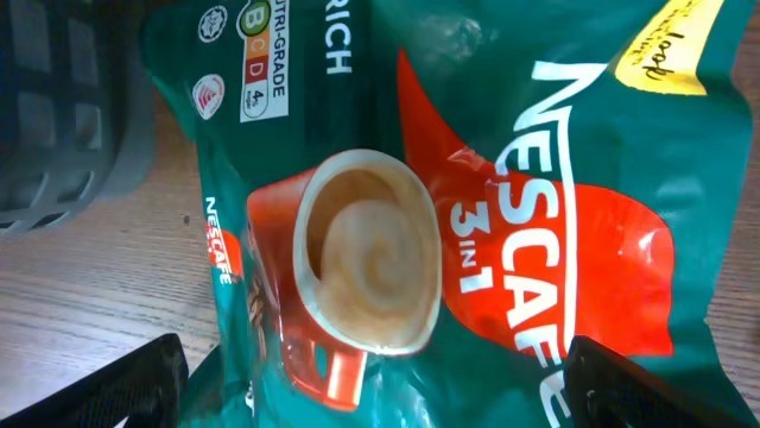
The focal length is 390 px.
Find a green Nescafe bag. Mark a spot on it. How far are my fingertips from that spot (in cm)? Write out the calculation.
Where the fingertips would meet: pixel (375, 354), depth ≈ 9.5 cm
Green Nescafe bag: pixel (555, 111), depth ≈ 12.8 cm
Ahead = object depth - fingertip depth = 12.8 - 9.5 = 3.3 cm
Right of the fingertips ≈ 6.0 cm
Down from the fingertips ≈ -6.9 cm
Straight-line distance = √(ahead² + right² + down²) = √(3.3² + 6.0² + (-6.9)²) = 9.7 cm
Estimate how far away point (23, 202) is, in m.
0.15
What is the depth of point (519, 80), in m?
0.12
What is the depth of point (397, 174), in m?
0.11
